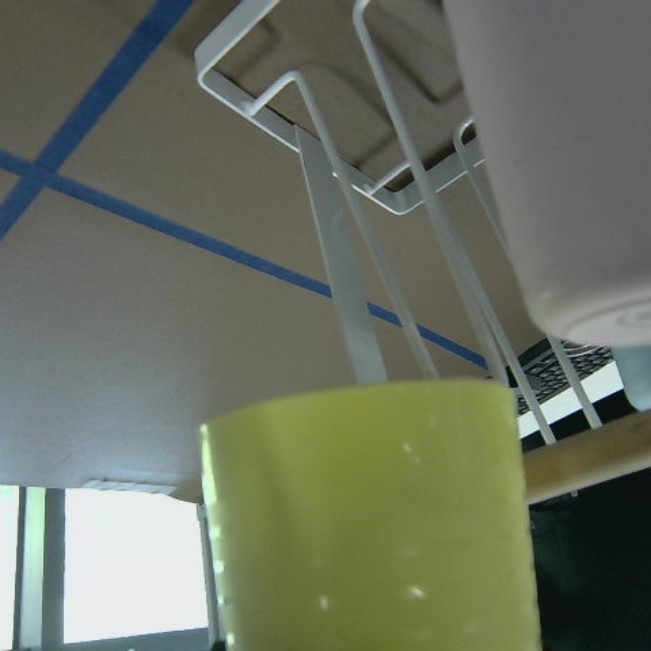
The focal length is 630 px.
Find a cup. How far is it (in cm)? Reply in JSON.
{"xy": [369, 528], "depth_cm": 8.8}
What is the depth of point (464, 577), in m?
0.092
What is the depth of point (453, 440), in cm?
9.6
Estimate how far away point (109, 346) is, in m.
0.405
